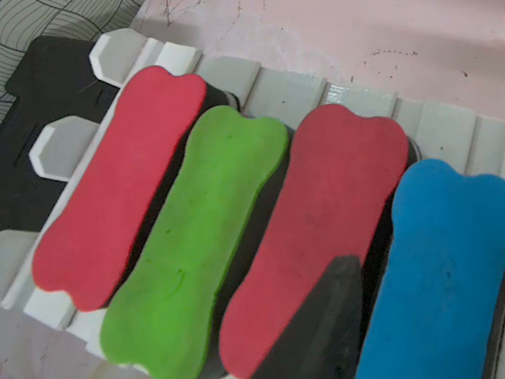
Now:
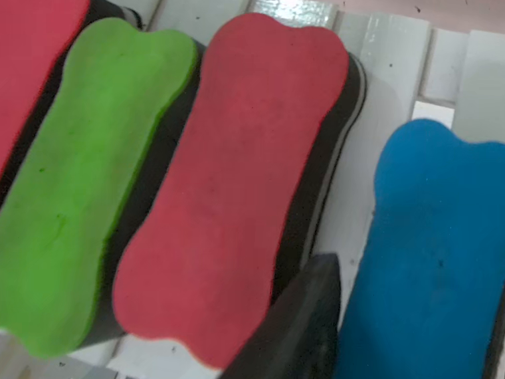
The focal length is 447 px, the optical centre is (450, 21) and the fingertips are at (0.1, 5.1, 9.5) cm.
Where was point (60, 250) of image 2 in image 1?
[180, 299]
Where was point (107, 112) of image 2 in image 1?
[219, 184]
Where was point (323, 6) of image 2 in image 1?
[384, 92]
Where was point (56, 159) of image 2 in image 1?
[179, 222]
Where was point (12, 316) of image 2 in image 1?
[143, 353]
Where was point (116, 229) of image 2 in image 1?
[223, 285]
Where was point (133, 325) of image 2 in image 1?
[233, 367]
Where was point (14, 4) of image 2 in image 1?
[149, 92]
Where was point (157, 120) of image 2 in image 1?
[256, 194]
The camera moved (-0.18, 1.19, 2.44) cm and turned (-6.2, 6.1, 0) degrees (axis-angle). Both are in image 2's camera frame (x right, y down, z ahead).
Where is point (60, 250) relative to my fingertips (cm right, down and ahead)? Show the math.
Same point in image 1: (180, 299)
Lens distortion: small
With the camera's turn undone = (180, 299) rotated by (6.2, -6.1, 0) degrees = (130, 253)
Shift in x = 130 - 60 = 70 px
Pixels from centre = 130 - 450 = -320 px
Depth = (focal length × move right - pixels from centre × move ahead) / shift = (447 × (-0.18) - (-320) × 2.44) / 70 = (-80.46 - (-780.8)) / 70 = 700.34 / 70 = 10.0 cm
Right of the camera ≈ -8.8 cm
Down from the camera ≈ 4.8 cm
From the fingertips = (right, down, depth) - fingertips = (-8.8, 4.8, 10.0) - (0.1, 5.1, 9.5) = (-8.9, -0.3, 0.5) cm
Between the fingers? no
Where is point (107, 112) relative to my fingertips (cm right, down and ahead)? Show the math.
Same point in image 1: (219, 184)
Lens distortion: small
With the camera's turn undone = (219, 184) rotated by (6.2, -6.1, 0) degrees = (164, 139)
Shift in x = 164 - 107 = 57 px
Pixels from centre = 164 - 450 = -286 px
Depth = (focal length × move right - pixels from centre × move ahead) / shift = (447 × (-0.18) - (-286) × 2.44) / 57 = (-80.46 - (-697.84)) / 57 = 617.38 / 57 = 10.8 cm
Right of the camera = (x - centre x) × depth / focal length = (107 - 450) × 10.8 / 447 = -8.3 cm
Down from the camera = (y - centre y) × depth / focal length = (112 - 21) × 10.8 / 447 = 2.2 cm
From the fingertips = (right, down, depth) - fingertips = (-8.3, 2.2, 10.8) - (0.1, 5.1, 9.5) = (-8.4, -2.9, 1.3) cm
Between the fingers? no
